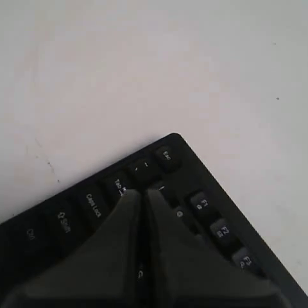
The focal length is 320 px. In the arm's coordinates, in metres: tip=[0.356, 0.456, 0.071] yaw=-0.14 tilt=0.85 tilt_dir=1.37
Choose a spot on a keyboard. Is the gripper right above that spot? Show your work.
Keyboard: pixel (61, 224)
Going straight down, the gripper lands at: (126, 260)
Offset right in the image ~ -0.039 m
Offset up in the image ~ 0.016 m
Image right, in the arm's axes = (cos(yaw), sin(yaw)) = (cos(-0.14), sin(-0.14)) = (0.990, -0.140)
Image up, in the arm's axes = (-sin(yaw), cos(yaw)) = (0.140, 0.990)
Move = offset right * image right + offset up * image up = -0.039 * (0.990, -0.140) + 0.016 * (0.140, 0.990) = (-0.036, 0.021) m
Target = tip + move = (0.356, 0.456) + (-0.036, 0.021) = (0.320, 0.477) m
Distance to move = sqrt((-0.036)**2 + 0.021**2) = 0.042 m
Lined up (within 0.02 m)? 0.042 >= 0.02, so no
